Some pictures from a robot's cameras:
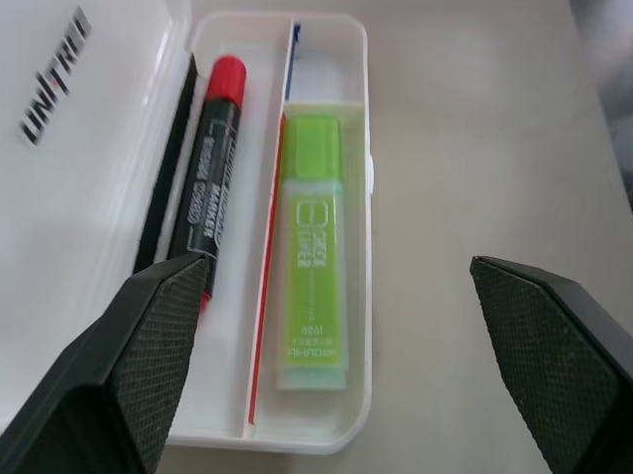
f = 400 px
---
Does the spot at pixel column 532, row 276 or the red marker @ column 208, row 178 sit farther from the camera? The red marker @ column 208, row 178
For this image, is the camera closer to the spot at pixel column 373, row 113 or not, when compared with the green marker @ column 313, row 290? No
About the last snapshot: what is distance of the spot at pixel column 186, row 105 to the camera 18.2 cm
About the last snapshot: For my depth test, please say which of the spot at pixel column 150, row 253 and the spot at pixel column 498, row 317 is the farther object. The spot at pixel column 150, row 253
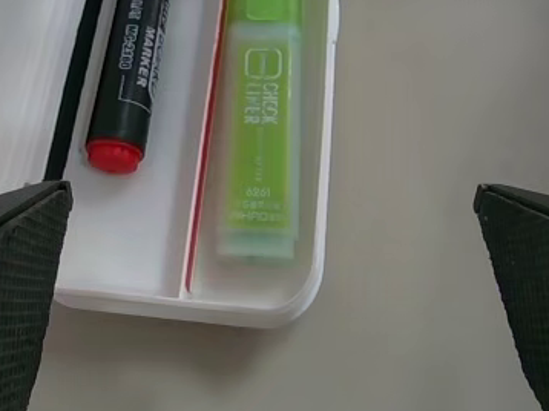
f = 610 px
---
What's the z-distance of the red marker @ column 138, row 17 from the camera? 19.4 cm
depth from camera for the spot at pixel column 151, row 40 19.3 cm
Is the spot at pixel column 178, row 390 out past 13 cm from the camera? Yes
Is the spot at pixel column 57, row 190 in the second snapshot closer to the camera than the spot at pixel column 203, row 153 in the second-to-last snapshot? Yes
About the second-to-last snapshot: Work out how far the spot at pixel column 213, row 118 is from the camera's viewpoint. 16.8 cm
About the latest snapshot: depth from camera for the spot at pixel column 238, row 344 18.1 cm
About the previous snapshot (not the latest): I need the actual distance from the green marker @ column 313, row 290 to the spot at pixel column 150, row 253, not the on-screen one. 6.5 cm
